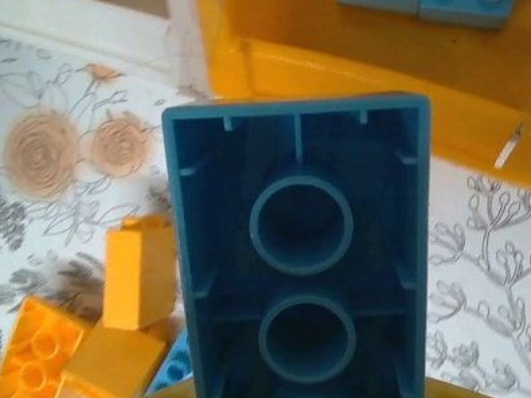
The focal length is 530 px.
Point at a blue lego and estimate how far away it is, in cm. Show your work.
Location: (299, 198)
Opposite edges: (186, 309), (425, 309)
Size in pixels = 425 − 186 = 239 px
True size ≈ 3.2 cm
Depth = focal length × true size ÷ size in pixels = 530 × 3.2 ÷ 239 = 7.1 cm
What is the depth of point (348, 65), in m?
0.168
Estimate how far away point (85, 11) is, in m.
0.190
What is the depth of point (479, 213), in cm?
20.4
